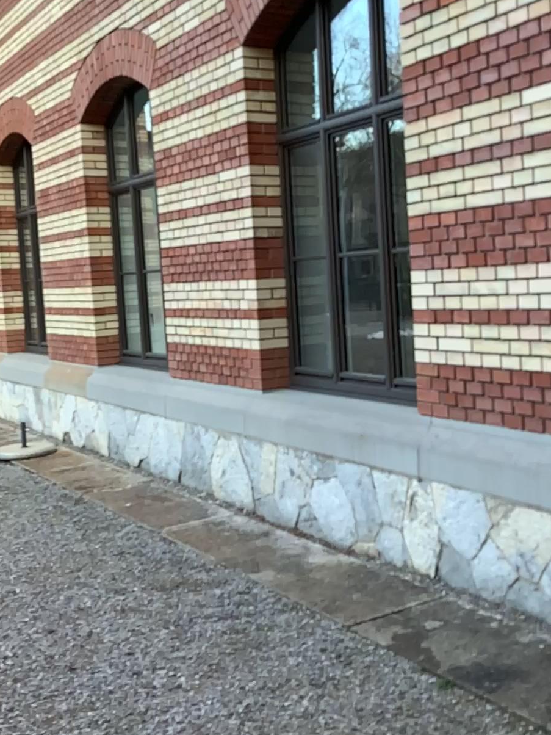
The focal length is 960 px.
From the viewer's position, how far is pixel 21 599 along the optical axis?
5107 millimetres

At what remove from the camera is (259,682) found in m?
3.91

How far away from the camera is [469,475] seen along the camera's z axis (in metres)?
4.67

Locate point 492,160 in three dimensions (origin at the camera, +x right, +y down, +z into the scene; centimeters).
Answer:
(101, -96, 440)

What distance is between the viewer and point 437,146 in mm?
4740

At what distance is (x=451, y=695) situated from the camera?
3.70 meters

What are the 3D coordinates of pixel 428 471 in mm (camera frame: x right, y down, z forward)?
(782, 529, 4910)

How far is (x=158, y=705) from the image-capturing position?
3783mm

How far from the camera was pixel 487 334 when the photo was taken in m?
4.57

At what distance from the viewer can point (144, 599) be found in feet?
16.3

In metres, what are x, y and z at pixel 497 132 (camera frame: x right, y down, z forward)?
(1.02, -1.08, 4.36)

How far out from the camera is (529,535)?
14.3 ft
